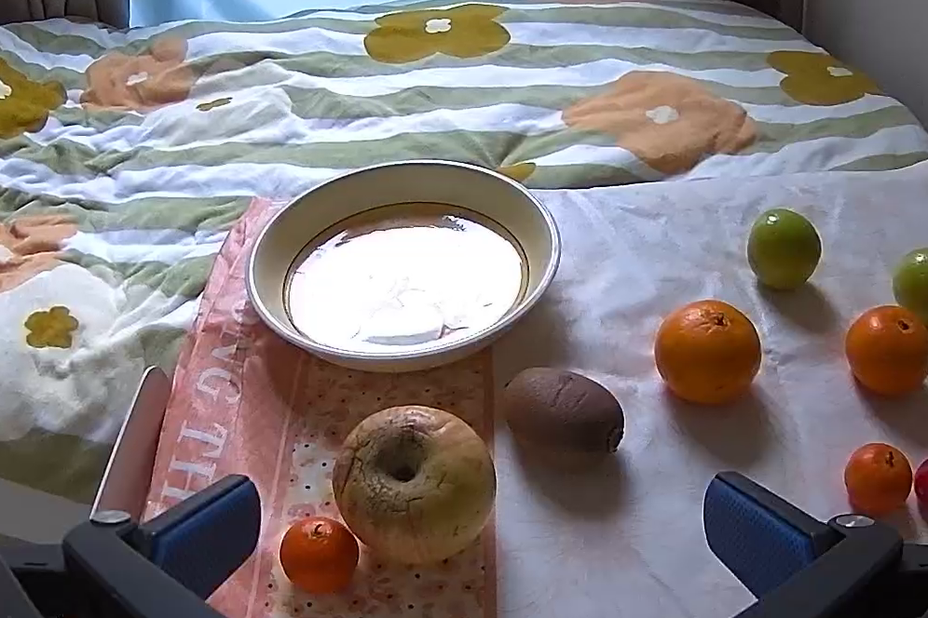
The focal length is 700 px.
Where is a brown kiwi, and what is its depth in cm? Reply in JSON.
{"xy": [554, 409], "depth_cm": 34.5}
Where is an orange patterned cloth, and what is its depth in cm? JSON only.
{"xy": [260, 409], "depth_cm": 39.0}
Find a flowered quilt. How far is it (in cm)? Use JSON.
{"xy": [27, 198], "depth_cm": 91.6}
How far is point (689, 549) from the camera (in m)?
0.32
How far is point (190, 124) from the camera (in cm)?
103.4
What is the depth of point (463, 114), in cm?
100.8
